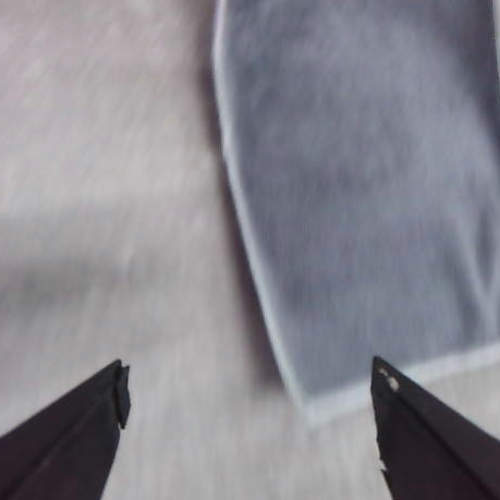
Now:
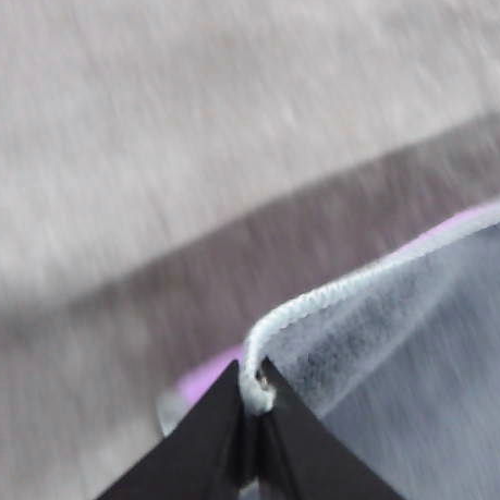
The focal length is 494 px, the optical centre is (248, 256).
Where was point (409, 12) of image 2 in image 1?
out of view
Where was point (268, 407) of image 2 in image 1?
on the gripper
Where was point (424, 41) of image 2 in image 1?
out of view
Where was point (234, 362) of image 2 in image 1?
on the gripper
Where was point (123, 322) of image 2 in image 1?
[187, 59]
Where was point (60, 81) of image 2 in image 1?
out of view
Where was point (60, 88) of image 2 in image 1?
out of view
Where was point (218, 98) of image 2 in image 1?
out of view
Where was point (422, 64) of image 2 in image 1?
out of view
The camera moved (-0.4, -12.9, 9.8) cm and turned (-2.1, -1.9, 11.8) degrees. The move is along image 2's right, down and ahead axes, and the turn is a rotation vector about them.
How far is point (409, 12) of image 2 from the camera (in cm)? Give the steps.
Same point in image 1: out of view, so can't triangulate
Depth: about 25.0 cm
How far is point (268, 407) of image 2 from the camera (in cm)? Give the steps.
Same point in image 1: it moves with the camera, so can't triangulate
Depth: about 9.8 cm
